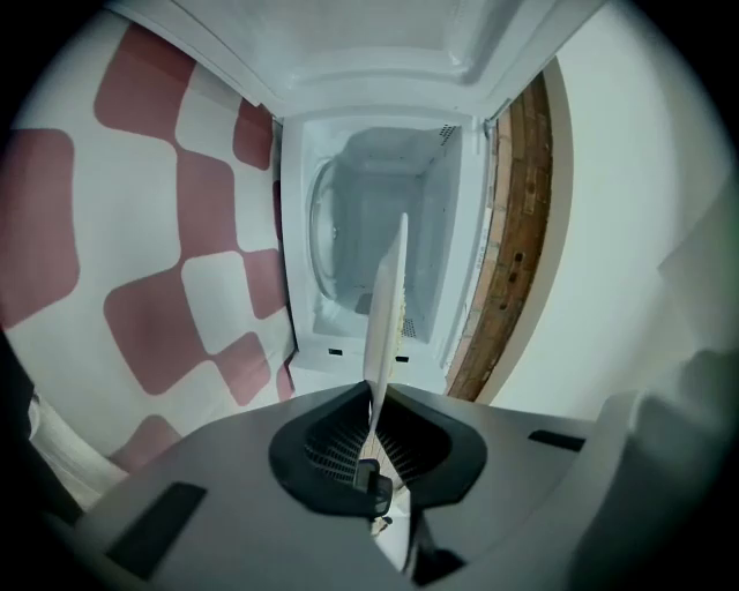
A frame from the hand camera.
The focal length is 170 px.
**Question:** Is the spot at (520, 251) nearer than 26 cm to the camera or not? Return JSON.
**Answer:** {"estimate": false}

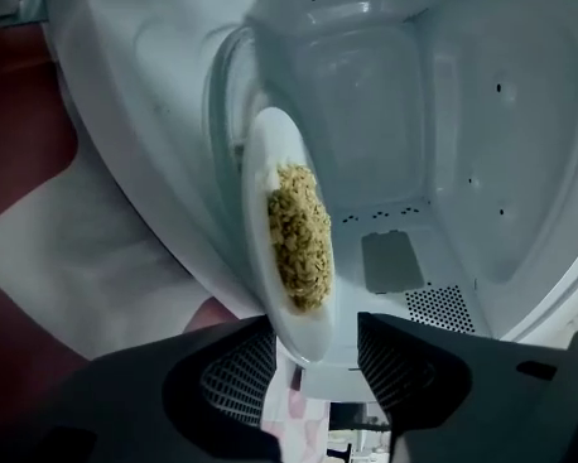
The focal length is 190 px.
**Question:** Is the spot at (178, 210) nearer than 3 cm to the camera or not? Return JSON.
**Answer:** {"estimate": false}

